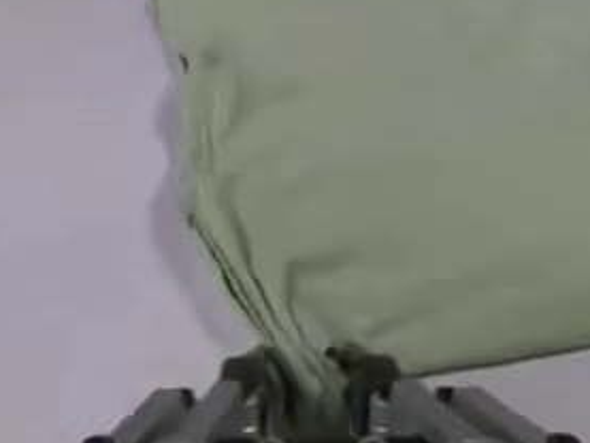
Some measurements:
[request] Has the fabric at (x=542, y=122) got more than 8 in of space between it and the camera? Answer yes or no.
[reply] Yes
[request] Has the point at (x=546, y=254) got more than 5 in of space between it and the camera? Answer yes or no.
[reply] Yes
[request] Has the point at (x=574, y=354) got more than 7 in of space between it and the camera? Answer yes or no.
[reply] Yes
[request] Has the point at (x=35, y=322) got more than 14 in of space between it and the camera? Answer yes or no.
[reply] No
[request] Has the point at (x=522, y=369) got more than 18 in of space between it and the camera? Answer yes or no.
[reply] No
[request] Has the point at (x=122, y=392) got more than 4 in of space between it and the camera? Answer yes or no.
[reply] Yes
